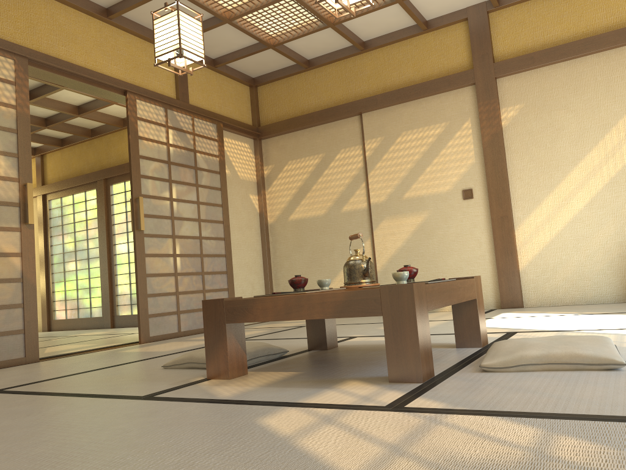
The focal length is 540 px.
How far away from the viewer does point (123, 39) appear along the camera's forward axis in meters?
5.08

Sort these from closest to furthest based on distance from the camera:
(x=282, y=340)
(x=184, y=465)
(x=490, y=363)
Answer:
(x=184, y=465)
(x=490, y=363)
(x=282, y=340)

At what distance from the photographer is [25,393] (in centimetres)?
244

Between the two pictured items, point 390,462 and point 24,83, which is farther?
point 24,83

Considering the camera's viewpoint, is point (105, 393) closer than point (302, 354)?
Yes

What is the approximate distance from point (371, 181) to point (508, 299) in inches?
74.7

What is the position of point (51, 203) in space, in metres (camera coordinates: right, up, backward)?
(-4.29, 0.52, -8.88)

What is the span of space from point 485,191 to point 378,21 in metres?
2.05

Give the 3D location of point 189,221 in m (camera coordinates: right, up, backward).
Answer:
(-1.23, 0.13, -5.40)

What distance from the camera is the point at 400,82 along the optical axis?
19.1ft

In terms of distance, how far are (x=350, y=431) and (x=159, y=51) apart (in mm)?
2770

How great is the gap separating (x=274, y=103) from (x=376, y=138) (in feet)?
4.86

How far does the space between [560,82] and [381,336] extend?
10.3 ft

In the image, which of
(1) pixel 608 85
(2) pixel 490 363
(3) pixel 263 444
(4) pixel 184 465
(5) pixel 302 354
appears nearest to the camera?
(4) pixel 184 465

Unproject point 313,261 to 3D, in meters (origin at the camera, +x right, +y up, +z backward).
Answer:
(0.01, -0.30, -6.32)

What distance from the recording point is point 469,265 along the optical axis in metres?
5.38

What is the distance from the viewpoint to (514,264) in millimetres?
5087

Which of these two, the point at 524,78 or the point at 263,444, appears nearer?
the point at 263,444

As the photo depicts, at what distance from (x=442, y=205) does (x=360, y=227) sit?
0.95m

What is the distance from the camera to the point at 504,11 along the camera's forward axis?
17.4 feet

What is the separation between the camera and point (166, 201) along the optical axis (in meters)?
5.16

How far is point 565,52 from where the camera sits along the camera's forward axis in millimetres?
4934

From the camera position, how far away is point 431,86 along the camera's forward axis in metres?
5.57
